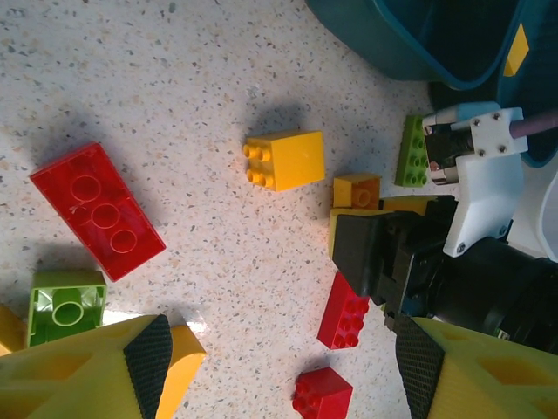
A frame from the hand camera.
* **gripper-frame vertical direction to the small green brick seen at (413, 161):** down
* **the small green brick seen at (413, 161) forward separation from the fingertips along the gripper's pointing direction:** 0.223 m
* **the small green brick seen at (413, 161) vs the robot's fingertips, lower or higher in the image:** higher
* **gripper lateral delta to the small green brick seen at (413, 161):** 0.115 m right
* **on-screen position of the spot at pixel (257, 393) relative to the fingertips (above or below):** below
